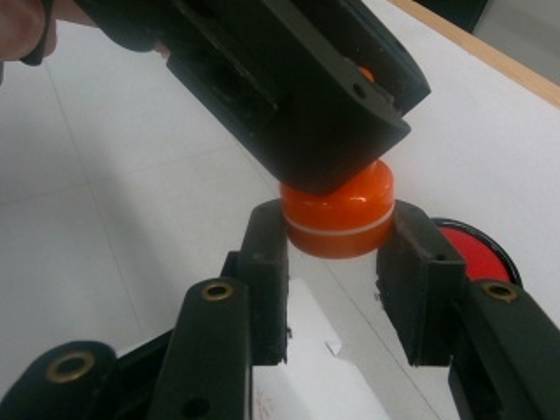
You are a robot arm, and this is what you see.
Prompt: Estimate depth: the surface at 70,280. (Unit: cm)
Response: 17.8 centimetres

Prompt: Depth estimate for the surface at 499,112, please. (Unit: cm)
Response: 31.7 centimetres

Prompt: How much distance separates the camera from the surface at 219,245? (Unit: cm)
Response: 19.9 centimetres

